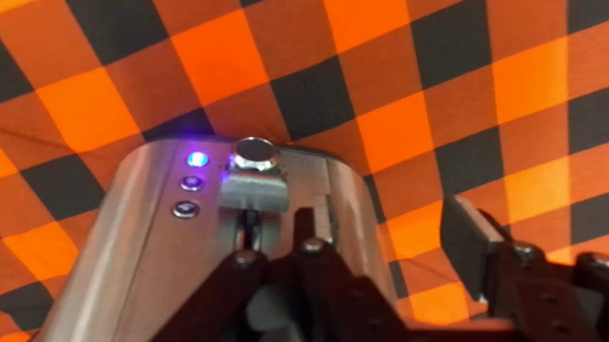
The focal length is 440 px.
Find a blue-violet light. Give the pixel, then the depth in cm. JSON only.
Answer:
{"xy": [196, 159], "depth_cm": 20.9}

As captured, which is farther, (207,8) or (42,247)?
(42,247)

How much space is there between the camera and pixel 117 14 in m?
0.216

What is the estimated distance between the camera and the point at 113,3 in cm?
21.4

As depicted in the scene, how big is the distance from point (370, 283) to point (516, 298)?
0.105ft

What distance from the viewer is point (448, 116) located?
252 millimetres

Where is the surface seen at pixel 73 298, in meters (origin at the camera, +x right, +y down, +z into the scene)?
(-0.078, 0.043, 0.148)

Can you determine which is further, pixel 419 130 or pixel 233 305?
pixel 419 130

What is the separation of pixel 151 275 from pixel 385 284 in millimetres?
92

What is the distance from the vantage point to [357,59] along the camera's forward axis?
0.233 metres

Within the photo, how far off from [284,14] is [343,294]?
163 mm

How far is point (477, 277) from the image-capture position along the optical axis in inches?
5.30

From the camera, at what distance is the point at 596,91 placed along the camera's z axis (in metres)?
0.249

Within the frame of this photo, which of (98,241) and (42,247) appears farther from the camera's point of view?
(42,247)

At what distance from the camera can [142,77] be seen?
23.3 centimetres

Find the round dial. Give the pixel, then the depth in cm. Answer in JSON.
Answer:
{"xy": [255, 151], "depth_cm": 19.1}

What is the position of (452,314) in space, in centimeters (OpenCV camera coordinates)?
(11.4, 11.0, 33.5)

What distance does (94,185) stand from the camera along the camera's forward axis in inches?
10.44
